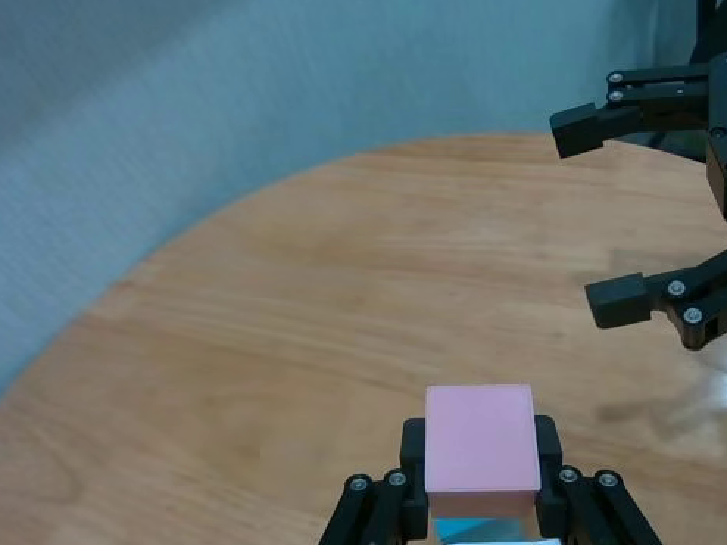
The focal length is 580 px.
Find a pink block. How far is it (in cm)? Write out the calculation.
Position in the image: (483, 472)
Edge pixels: (480, 387), (483, 516)
Apparent size = √((483 − 480)² + (516 − 387)²) = 129 px
Real size ≈ 3.3 cm
Depth = focal length × real size ÷ apparent size = 580 × 3.3 ÷ 129 = 14.8 cm
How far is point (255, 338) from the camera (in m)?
0.37
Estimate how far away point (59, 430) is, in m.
0.36
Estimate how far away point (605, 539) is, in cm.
12.2
